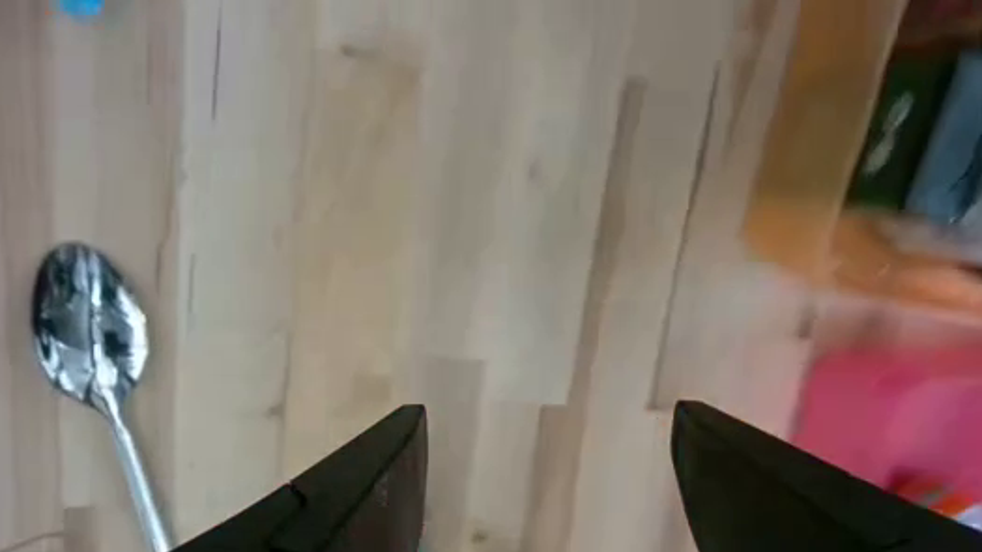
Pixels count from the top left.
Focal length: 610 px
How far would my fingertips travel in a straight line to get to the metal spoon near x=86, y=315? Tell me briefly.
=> Roughly 22.2 cm.
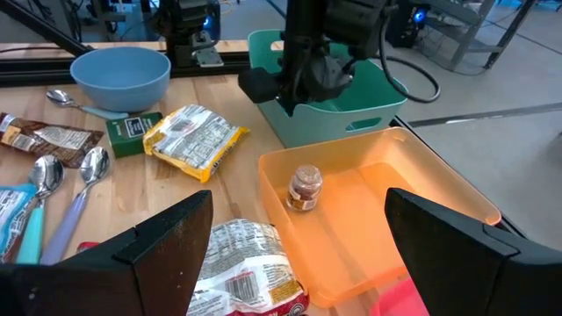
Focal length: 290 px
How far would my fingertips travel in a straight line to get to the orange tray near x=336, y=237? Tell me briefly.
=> Roughly 28.0 cm.
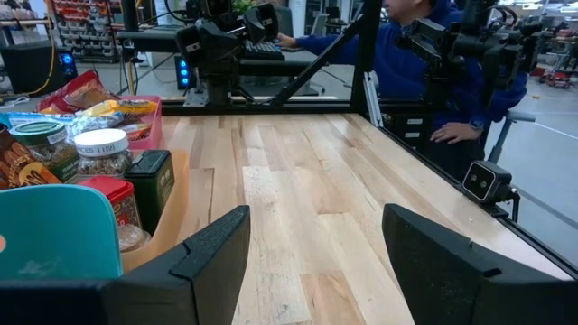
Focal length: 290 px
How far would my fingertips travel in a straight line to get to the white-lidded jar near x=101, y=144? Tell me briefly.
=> Roughly 25.3 cm.
